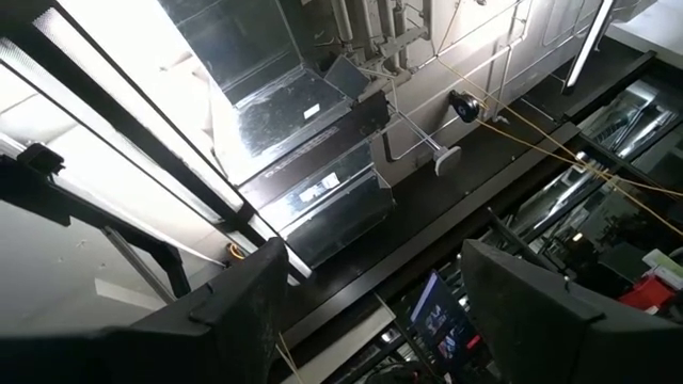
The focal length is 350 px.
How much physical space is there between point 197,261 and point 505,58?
3472 mm

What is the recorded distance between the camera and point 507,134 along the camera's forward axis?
11.962 feet

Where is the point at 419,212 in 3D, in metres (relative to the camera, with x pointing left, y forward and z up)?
(-0.731, 3.535, -0.207)

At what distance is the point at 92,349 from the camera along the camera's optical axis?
35mm

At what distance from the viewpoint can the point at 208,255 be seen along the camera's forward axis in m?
3.179

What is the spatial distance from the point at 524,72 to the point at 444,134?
3.498ft

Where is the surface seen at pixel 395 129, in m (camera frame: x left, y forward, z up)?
(-0.432, 3.169, 0.575)

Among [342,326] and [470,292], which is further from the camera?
[342,326]

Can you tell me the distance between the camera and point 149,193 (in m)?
2.316

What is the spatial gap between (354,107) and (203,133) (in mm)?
957

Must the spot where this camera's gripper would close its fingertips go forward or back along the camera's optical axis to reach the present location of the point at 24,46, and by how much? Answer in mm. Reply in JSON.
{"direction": "forward", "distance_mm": 763}

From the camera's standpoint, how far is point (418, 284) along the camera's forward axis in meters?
3.509

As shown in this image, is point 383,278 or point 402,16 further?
point 383,278

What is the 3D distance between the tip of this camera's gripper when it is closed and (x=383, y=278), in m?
3.398

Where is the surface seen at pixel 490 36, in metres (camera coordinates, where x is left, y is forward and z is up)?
(-1.221, 2.954, 1.339)

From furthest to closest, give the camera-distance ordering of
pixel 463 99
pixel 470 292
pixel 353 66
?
1. pixel 463 99
2. pixel 353 66
3. pixel 470 292

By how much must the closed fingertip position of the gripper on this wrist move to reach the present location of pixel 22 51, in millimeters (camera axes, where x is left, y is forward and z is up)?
(845, 770, 379)

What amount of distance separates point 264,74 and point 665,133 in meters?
4.116

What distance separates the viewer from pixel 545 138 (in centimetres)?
360.4

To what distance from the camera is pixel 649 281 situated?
2.099 metres

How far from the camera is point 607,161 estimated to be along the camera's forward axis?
139.50 inches

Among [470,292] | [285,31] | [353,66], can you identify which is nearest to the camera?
[470,292]

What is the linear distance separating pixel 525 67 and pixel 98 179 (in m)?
3.856

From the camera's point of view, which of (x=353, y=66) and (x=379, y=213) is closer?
(x=353, y=66)

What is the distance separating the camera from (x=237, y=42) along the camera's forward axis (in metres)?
1.350

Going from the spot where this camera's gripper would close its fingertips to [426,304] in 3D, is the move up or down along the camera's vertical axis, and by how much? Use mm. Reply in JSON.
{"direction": "down", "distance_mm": 473}

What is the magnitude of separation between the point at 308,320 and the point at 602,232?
3.135 meters
